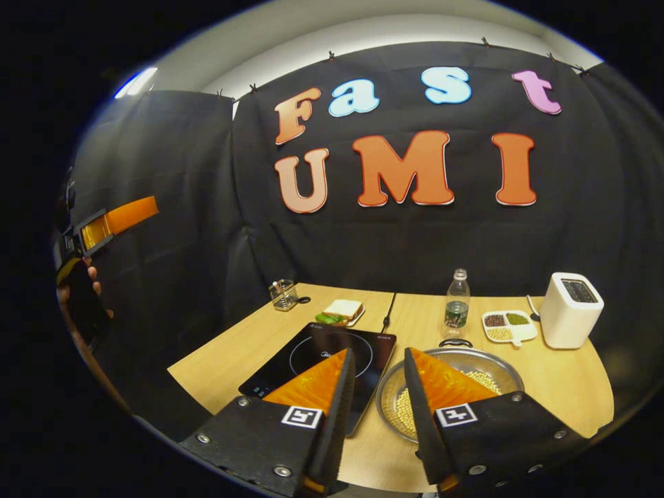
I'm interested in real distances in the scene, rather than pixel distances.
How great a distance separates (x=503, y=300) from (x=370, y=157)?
752 millimetres

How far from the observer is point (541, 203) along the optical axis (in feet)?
1.563

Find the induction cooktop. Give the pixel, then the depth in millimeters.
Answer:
[308,349], 465 millimeters

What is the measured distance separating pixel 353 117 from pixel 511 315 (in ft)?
3.041

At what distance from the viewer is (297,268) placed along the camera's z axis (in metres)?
1.044

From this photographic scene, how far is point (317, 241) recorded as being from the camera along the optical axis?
938 millimetres

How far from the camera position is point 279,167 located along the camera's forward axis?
871mm

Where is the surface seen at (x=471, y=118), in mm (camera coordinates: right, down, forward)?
(419, -495, 494)

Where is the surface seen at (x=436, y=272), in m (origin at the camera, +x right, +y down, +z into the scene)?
(0.384, 0.098, 0.755)

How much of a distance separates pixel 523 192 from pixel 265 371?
3.023 feet

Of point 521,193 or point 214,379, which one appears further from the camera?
point 521,193

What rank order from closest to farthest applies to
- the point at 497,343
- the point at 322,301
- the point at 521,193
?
1. the point at 497,343
2. the point at 521,193
3. the point at 322,301

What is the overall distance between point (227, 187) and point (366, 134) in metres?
0.681

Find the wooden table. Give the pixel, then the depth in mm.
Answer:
(229, 353), 516 mm

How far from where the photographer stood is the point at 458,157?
1.885 ft

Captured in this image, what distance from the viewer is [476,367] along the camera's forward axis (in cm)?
30.2

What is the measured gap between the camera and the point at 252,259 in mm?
1066

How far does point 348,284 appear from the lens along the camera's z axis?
0.954m

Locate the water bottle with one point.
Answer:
(458,303)

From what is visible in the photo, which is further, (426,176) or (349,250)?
(349,250)
